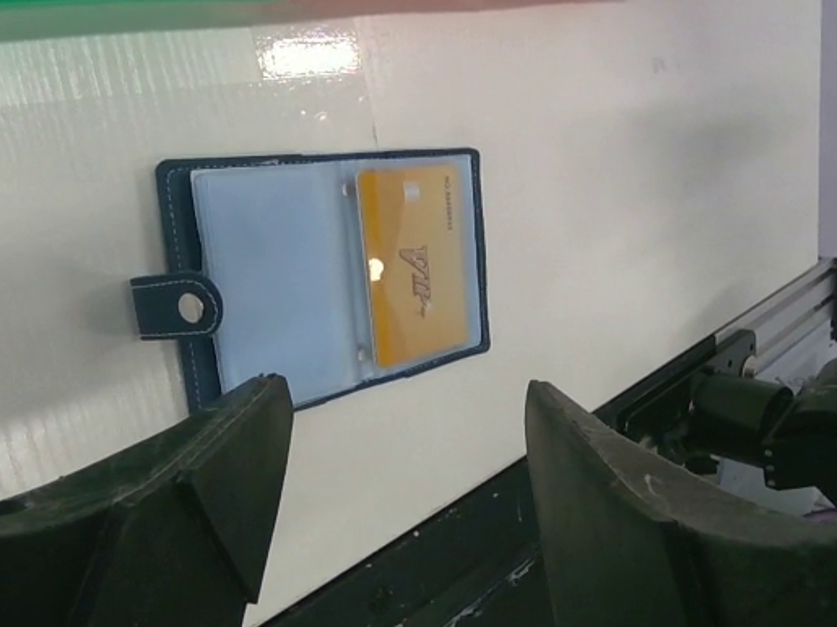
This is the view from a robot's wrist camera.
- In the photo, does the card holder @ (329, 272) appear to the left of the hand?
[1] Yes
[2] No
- [1] Yes
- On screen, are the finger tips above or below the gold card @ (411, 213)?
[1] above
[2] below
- [2] below
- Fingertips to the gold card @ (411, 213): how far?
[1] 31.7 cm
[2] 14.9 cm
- [2] 14.9 cm
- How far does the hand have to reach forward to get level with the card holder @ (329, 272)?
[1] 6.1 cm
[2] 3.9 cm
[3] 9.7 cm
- [3] 9.7 cm
